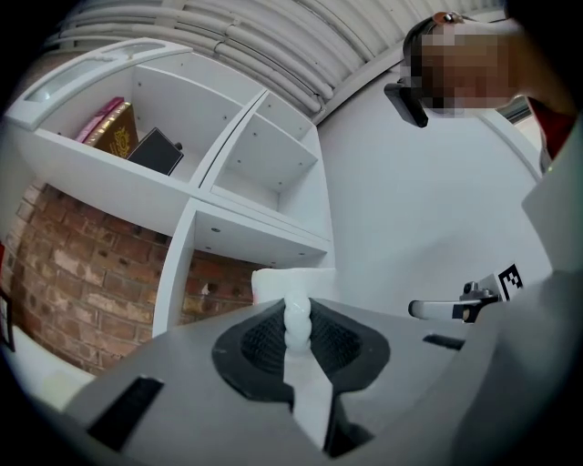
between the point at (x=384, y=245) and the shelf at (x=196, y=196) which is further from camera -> point at (x=384, y=245)
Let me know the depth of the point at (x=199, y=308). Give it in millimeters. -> 337
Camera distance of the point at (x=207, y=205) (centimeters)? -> 16.9
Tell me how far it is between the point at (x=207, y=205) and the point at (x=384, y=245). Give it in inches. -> 24.2
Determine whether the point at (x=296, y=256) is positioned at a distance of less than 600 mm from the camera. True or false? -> True
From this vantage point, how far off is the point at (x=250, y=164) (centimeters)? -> 47.0
